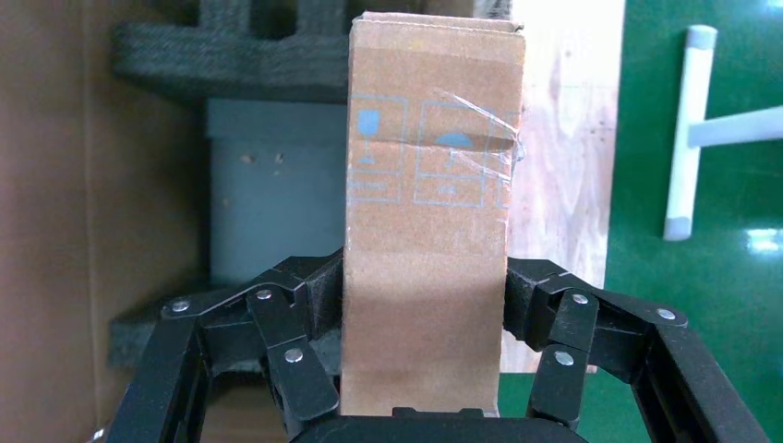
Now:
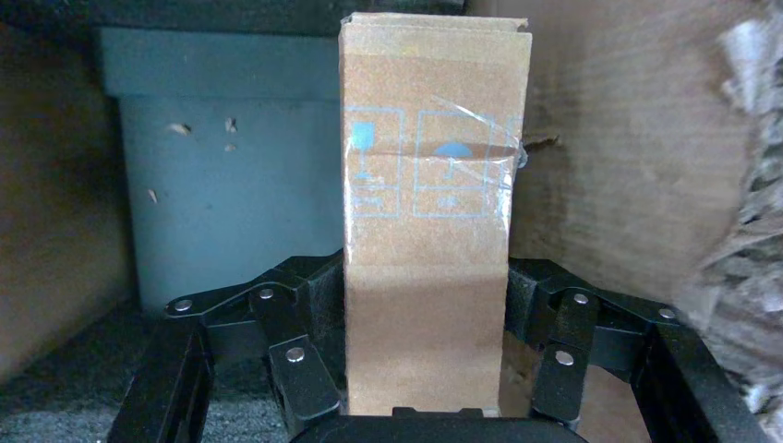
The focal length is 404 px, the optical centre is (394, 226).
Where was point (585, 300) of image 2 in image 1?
on the gripper
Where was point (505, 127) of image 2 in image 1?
moved
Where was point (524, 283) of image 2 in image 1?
on the gripper
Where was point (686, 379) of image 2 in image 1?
on the gripper
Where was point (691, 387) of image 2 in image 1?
on the gripper
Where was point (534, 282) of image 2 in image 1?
on the gripper
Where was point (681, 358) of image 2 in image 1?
on the gripper
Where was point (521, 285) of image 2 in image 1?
on the gripper
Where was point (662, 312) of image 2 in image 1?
on the gripper
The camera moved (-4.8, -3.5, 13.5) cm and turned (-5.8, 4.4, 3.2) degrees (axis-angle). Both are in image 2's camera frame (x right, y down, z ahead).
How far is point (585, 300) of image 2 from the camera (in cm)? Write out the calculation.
Match in image 1: it moves with the camera, so can't triangulate
Estimated depth ≈ 10.9 cm
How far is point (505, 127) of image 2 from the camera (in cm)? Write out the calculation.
Match in image 1: it moved, so can't triangulate
Estimated depth ≈ 11.7 cm
